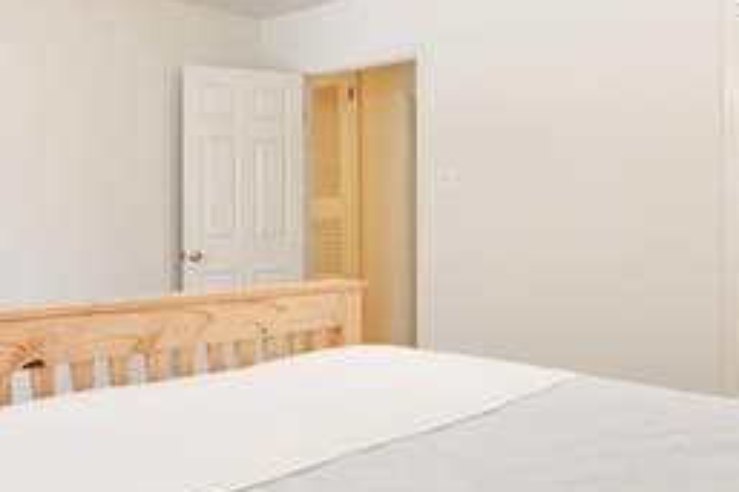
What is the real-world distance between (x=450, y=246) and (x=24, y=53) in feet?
7.70

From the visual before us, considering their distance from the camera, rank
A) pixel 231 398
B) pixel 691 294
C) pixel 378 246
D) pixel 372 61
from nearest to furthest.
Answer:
1. pixel 231 398
2. pixel 691 294
3. pixel 372 61
4. pixel 378 246

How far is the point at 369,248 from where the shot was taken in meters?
5.80

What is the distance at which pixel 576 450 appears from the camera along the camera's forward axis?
5.00 feet

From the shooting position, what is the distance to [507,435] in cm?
160

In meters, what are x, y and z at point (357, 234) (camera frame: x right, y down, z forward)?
(-0.12, -0.09, 5.84)

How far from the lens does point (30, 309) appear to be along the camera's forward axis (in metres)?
1.62

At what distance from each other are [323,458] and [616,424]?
647 millimetres

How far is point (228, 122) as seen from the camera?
4580 millimetres

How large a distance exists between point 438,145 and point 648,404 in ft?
8.64

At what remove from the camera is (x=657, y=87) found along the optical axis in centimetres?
384

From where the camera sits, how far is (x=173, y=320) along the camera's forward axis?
202cm

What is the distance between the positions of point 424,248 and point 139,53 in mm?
1857

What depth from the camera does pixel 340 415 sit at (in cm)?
160

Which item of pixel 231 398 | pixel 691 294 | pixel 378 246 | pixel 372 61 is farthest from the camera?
pixel 378 246

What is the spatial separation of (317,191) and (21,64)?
2589mm

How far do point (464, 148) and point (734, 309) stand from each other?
4.39ft

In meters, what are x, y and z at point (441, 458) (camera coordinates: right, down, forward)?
(0.10, 0.34, 1.41)

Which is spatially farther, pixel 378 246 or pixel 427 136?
pixel 378 246

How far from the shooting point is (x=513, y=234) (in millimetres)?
4200

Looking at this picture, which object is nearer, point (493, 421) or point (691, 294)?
point (493, 421)

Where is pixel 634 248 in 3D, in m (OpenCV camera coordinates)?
(1.06, 0.00, 3.91)

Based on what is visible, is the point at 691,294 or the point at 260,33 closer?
the point at 691,294
